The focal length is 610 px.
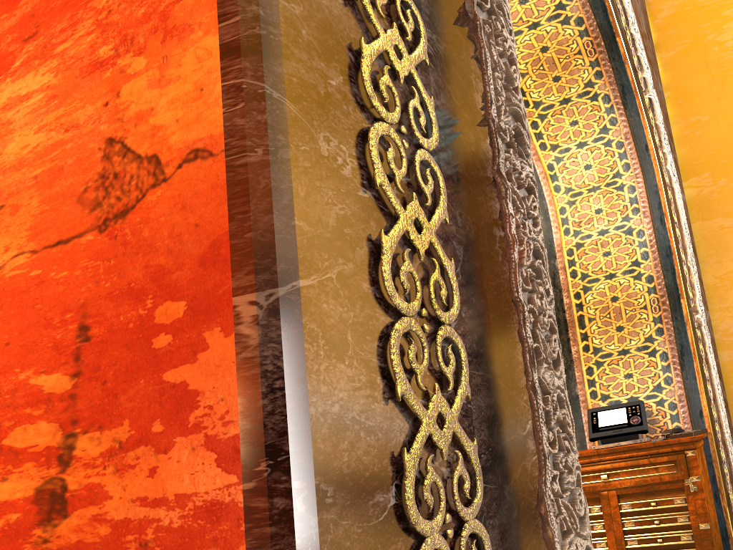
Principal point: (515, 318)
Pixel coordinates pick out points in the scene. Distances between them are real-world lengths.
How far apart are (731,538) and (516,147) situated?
404cm

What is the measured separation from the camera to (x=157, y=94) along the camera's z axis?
857 mm

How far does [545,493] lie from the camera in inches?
45.3

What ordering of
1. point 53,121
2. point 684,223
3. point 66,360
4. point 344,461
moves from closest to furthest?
point 344,461 < point 66,360 < point 53,121 < point 684,223

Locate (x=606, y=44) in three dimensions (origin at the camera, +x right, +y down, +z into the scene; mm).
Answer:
(658, -2042, 4534)

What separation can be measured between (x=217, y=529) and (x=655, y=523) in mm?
4014

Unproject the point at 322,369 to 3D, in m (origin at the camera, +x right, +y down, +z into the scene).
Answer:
(-0.25, 0.07, 0.79)

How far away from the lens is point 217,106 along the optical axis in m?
0.80

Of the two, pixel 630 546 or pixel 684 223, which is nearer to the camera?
pixel 630 546

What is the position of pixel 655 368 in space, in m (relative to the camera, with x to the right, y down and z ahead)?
(1.13, 0.40, 4.85)

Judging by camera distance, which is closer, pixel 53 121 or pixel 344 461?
pixel 344 461

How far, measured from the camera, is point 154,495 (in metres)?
0.76

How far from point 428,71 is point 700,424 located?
3.98 meters

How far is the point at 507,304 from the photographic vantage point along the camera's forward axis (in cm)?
140

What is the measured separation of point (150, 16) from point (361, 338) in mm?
564

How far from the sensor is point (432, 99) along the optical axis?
1234mm

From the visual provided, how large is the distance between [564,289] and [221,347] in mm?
4568

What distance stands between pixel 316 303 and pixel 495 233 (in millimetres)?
680

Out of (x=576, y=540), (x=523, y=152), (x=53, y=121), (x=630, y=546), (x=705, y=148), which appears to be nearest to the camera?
(x=53, y=121)

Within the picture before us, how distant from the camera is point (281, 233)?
0.78 m

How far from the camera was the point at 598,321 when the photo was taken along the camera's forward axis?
16.7ft

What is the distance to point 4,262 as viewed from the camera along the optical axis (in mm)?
960

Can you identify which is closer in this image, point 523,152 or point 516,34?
point 523,152
